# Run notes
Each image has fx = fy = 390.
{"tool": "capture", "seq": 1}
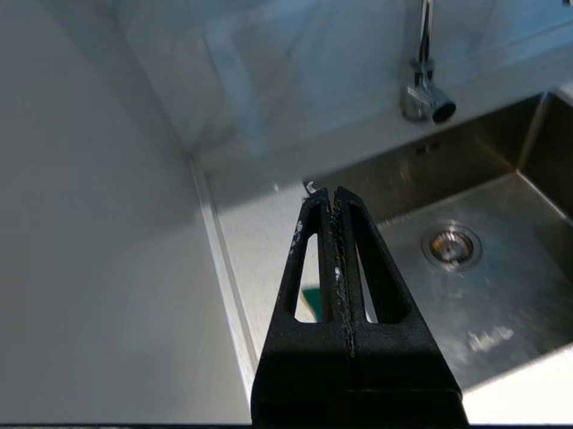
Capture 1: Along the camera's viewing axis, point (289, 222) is 22.4 inches out.
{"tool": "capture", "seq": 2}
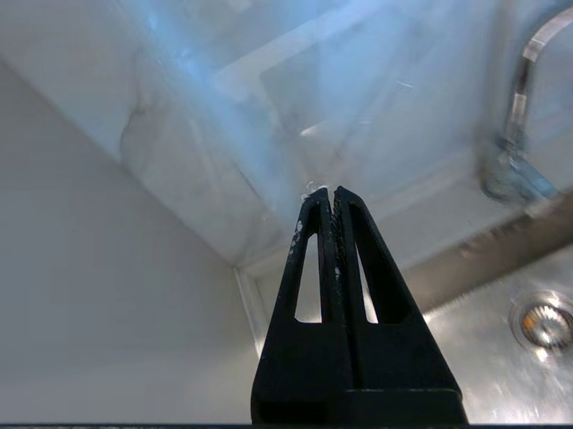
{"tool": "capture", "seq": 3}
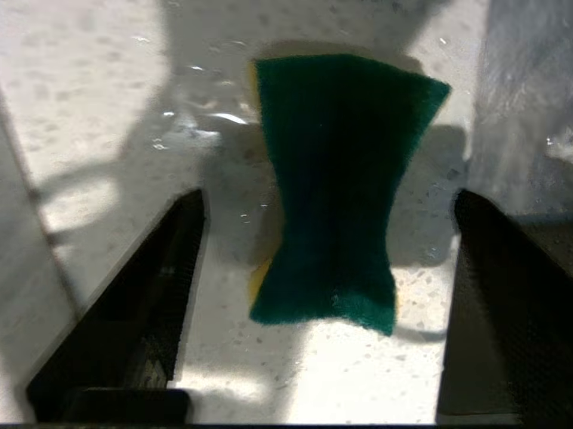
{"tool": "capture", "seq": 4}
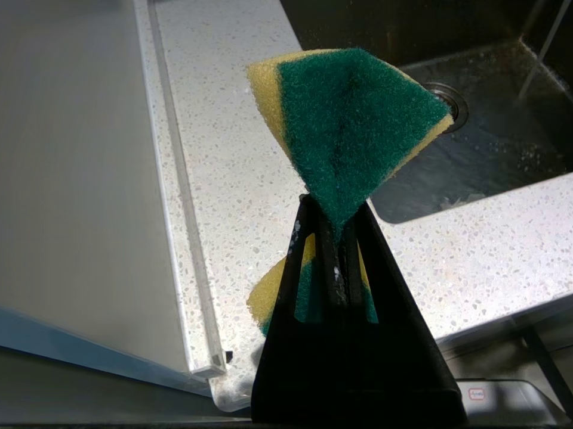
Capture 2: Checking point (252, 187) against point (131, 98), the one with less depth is point (131, 98).
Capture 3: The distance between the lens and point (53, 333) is 6.0 inches.
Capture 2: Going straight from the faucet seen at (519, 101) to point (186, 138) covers 14.6 inches.
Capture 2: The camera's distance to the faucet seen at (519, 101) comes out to 17.2 inches.
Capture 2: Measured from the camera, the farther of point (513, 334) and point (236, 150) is point (513, 334).
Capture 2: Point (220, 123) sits 15.5 inches from the camera.
